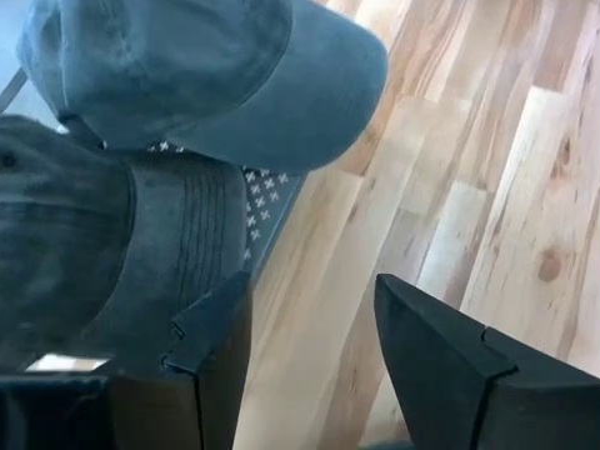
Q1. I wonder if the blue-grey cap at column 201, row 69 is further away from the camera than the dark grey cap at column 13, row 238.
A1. yes

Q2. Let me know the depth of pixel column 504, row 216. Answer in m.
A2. ~0.422 m

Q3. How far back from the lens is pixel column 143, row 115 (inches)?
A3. ~10.7 in

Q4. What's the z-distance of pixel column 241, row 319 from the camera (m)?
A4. ~0.086 m

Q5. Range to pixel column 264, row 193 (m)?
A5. ~0.302 m

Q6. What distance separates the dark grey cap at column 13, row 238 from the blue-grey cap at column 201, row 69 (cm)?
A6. ~15.2 cm

